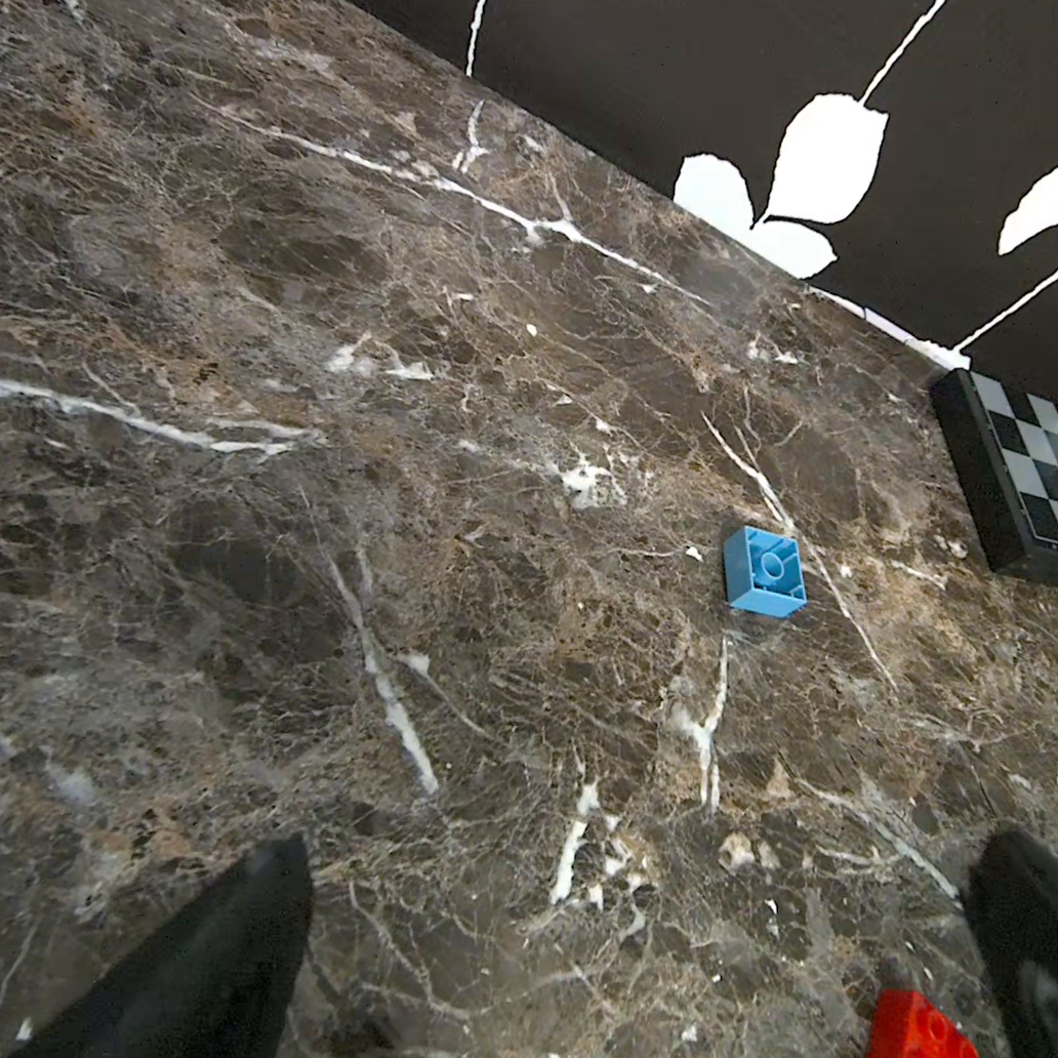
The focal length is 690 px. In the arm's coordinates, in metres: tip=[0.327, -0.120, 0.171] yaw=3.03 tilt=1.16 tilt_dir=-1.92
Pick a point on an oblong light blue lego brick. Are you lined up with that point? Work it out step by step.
Oblong light blue lego brick: at (761, 558)
Going straight down, the gripper lands at: (382, 944)
Offset right in the image: about 0.140 m
Offset up in the image: about 0.150 m
Image right, in the arm's axes = (cos(yaw), sin(yaw)) = (cos(3.03), sin(3.03)) = (-0.994, 0.111)
Image up, in the arm's axes = (-sin(yaw), cos(yaw)) = (-0.111, -0.994)
Move = offset right * image right + offset up * image up = 0.140 * (-0.994, 0.111) + 0.150 * (-0.111, -0.994) = (-0.156, -0.134) m
New position = tip + move = (0.327, -0.120) + (-0.156, -0.134) = (0.171, -0.254) m
Length of the move = sqrt((-0.156)^2 + (-0.134)^2) = 0.206 m
Lined up (within 0.02 m)? 0.206 >= 0.02, so no
